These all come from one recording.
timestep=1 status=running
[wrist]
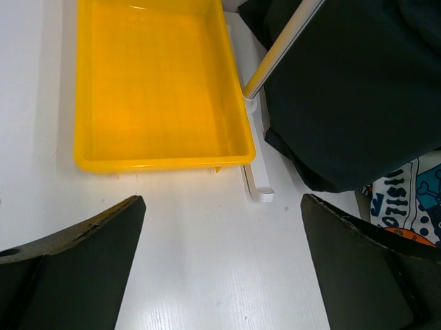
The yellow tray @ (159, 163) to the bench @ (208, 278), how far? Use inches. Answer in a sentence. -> As the crow flies, the yellow tray @ (159, 163) to the bench @ (208, 278) is 6.8 inches.
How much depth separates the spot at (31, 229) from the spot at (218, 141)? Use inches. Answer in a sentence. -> The spot at (218, 141) is more remote from the camera than the spot at (31, 229) by 5.0 inches.
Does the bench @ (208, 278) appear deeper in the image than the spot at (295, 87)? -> no
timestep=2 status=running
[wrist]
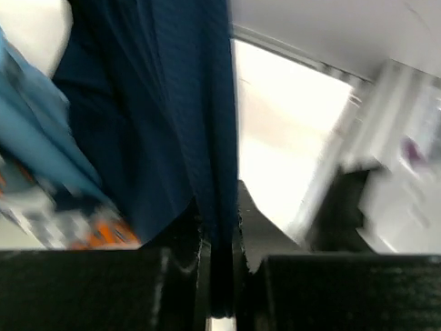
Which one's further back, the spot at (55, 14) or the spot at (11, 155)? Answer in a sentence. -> Of the spot at (55, 14) and the spot at (11, 155), the one sitting further away is the spot at (55, 14).
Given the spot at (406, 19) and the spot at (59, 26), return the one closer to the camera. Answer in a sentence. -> Checking the spot at (406, 19) against the spot at (59, 26), the one with less depth is the spot at (406, 19).
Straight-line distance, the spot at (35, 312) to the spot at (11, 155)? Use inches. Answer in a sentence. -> In the real scene, the spot at (35, 312) and the spot at (11, 155) are separated by 9.2 inches, point to point.
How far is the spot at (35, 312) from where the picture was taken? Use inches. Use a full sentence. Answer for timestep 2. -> The distance between the camera and the spot at (35, 312) comes out to 1.2 inches.
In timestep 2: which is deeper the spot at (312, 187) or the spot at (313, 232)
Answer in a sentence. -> Of the spot at (312, 187) and the spot at (313, 232), the camera is farther from the spot at (312, 187).
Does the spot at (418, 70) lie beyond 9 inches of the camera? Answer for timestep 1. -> yes
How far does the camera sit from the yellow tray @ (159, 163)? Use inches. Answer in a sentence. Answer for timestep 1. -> The yellow tray @ (159, 163) lies at roughly 14.1 inches from the camera.
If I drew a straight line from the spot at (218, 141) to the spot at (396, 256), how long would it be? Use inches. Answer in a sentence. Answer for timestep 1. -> The Euclidean distance from the spot at (218, 141) to the spot at (396, 256) measures 15.9 inches.
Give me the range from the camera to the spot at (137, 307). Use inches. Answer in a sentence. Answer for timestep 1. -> In camera coordinates, the spot at (137, 307) has a depth of 13.4 inches.
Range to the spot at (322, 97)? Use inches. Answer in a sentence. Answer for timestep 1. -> As far as I can tell, the spot at (322, 97) is 15.8 inches from the camera.
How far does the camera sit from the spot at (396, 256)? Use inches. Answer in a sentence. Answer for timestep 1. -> From where the picture was taken, the spot at (396, 256) is about 2.6 inches away.
